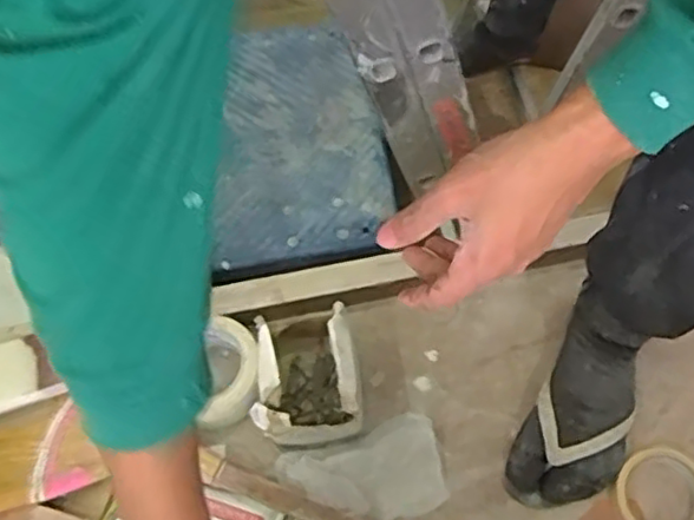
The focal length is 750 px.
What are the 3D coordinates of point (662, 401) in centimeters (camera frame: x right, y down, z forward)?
(35.4, 15.8, 79.2)

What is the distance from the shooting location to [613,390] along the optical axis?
2.430 feet

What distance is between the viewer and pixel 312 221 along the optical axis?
114.6 centimetres

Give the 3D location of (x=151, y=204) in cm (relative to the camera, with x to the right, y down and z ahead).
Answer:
(-7.6, -2.2, 31.2)

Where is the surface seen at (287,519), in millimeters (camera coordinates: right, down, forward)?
(-54, 257, 744)

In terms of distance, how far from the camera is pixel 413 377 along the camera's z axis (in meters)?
0.827

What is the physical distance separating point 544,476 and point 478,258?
1.301 feet

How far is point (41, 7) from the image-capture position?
262 mm

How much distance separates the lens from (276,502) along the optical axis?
28.64 inches

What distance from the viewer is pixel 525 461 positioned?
0.747 meters

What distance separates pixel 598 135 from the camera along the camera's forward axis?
0.379 meters

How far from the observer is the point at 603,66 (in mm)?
377

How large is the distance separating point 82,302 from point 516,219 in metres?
0.227

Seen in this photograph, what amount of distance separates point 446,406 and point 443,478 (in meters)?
0.080

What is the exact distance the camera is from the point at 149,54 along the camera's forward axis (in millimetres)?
283

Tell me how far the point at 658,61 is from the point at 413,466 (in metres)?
0.518
